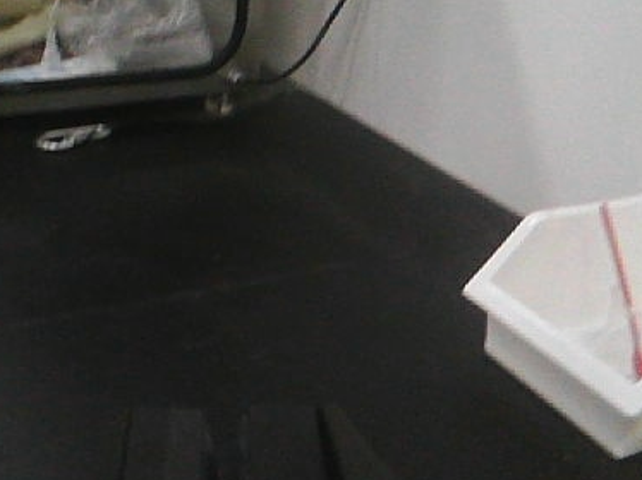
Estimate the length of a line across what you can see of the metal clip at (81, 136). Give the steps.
Physical size ≈ 9.2 cm
Edges: (36, 143), (111, 133)
Size in pixels = √((111 - 36)² + (143 - 133)²) = 76 px
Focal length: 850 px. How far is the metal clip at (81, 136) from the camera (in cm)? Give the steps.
Distance from the camera = focal length × physical size / size in pixels = 850 × 9.2 / 76 = 102.9 cm
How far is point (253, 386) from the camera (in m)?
0.615
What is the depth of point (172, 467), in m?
0.101
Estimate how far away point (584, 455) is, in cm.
57.1
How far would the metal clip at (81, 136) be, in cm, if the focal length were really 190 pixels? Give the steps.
Distance from the camera = focal length × physical size / size in pixels = 190 × 9.2 / 76 = 23.0 cm
